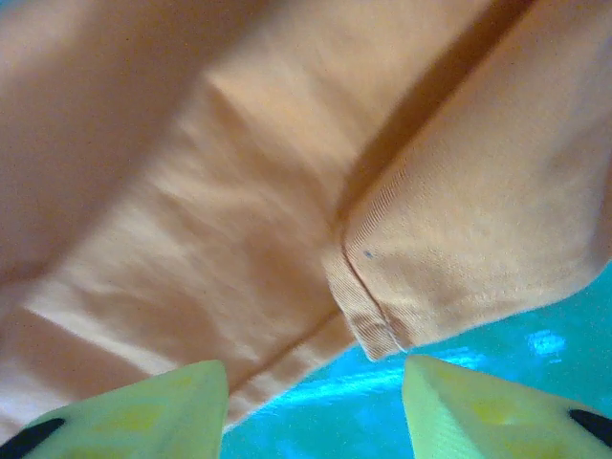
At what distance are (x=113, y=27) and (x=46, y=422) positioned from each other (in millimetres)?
190

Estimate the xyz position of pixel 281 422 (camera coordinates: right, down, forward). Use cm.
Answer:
(-1.5, 10.8, 20.9)

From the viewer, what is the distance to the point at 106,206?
19.4 centimetres

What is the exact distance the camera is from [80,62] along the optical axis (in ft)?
0.647

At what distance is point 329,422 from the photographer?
202 millimetres

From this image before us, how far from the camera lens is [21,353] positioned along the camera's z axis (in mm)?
203

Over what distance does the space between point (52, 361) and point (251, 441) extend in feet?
0.392

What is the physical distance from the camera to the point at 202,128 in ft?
0.554

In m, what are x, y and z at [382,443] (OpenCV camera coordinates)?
(0.039, 0.113, 0.196)

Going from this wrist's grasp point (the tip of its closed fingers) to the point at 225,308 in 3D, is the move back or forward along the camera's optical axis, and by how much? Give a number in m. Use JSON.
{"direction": "forward", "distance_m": 0.096}

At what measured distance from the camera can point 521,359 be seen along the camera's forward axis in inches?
6.81

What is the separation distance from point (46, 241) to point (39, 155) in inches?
2.03

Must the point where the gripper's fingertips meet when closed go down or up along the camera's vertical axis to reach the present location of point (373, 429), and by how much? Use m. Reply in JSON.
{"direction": "down", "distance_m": 0.069}

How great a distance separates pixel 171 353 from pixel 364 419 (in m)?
0.108

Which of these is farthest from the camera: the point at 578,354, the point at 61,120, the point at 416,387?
the point at 61,120

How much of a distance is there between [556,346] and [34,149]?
298mm

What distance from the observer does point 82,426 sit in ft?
0.204

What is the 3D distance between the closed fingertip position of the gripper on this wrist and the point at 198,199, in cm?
11.2

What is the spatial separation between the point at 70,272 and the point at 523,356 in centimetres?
23.1

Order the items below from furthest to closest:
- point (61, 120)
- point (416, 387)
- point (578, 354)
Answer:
point (61, 120) → point (578, 354) → point (416, 387)

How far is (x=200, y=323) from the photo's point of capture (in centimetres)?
19.1

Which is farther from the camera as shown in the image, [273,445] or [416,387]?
[273,445]

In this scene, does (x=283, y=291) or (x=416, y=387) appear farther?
(x=283, y=291)

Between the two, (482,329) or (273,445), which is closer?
(482,329)

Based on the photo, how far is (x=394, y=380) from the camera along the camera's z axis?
7.41 inches

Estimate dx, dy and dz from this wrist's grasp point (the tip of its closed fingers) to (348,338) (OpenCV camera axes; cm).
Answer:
(1.8, 1.7, 9.1)

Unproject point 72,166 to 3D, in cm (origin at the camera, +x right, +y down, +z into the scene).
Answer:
(-13.5, -3.6, 21.0)
